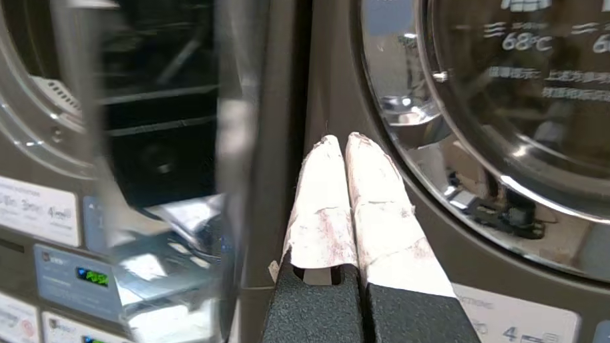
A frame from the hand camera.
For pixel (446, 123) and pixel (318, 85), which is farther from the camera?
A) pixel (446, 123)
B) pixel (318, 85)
B)
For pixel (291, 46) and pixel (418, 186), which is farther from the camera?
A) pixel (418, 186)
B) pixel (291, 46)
B)
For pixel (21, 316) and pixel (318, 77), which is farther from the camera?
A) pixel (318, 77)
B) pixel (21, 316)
B)
